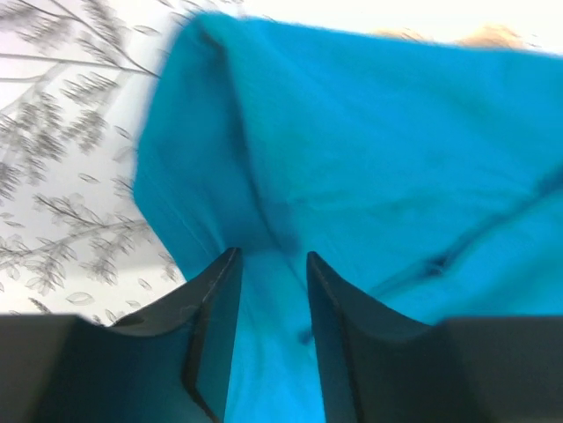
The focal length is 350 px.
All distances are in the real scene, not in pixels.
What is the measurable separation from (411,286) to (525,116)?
0.091 m

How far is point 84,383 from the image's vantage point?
0.121 ft

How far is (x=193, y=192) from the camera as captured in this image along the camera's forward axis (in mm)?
140

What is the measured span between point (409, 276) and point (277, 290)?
67mm

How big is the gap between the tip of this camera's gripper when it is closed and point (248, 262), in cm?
1.6

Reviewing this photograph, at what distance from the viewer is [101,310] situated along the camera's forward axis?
16.3cm

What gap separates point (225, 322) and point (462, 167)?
0.120m

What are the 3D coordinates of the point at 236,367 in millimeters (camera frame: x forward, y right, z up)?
(188, -21, -84)

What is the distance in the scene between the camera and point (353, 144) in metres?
0.139

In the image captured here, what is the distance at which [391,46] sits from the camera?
126 mm

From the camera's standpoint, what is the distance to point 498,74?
0.441 ft

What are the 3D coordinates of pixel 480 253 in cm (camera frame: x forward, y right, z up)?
(16.8, 10.1, -1.9)

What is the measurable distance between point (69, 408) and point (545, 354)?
46 millimetres

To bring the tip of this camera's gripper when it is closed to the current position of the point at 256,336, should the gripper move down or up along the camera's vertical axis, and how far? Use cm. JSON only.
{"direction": "down", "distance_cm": 4.5}

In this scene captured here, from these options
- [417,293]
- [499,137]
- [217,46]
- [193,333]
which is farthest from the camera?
[417,293]

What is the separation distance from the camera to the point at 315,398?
20.9 centimetres

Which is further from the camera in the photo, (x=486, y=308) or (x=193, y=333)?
(x=486, y=308)

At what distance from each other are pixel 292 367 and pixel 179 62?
16.4cm

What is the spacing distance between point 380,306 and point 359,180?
0.071 meters

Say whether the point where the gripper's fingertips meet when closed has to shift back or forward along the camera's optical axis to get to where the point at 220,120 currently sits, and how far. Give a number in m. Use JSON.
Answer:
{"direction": "back", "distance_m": 0.020}

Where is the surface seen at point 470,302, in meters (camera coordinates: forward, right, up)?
(0.180, 0.103, -0.046)

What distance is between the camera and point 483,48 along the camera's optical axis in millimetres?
131

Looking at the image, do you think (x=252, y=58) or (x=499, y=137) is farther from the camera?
(x=499, y=137)

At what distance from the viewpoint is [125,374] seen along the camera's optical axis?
0.152 feet

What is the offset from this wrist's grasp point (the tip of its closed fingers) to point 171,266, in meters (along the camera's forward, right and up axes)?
(0.009, -0.046, -0.006)

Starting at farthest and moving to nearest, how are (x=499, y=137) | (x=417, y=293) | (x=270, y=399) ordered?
1. (x=270, y=399)
2. (x=417, y=293)
3. (x=499, y=137)

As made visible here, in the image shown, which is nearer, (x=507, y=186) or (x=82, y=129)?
(x=82, y=129)
